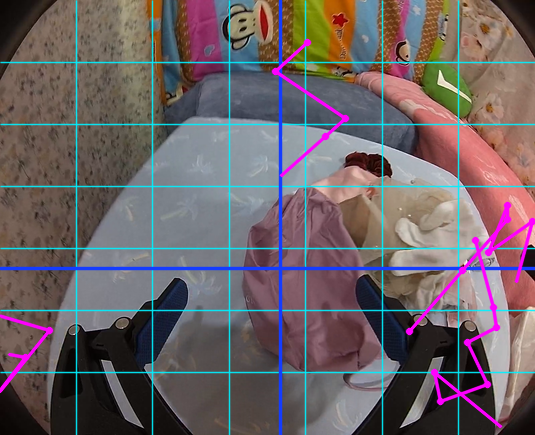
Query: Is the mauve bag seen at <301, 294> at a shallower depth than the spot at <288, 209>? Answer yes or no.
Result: Yes
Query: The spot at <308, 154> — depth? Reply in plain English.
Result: Maybe 12.2 in.
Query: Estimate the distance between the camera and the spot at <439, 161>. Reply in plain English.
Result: Maybe 18.4 in.
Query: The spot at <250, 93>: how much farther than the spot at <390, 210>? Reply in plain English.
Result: I'd say 11.4 in.
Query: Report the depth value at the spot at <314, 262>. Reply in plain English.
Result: Estimated at 6.1 in.
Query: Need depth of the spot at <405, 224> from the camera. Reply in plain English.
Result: Around 6.6 in.
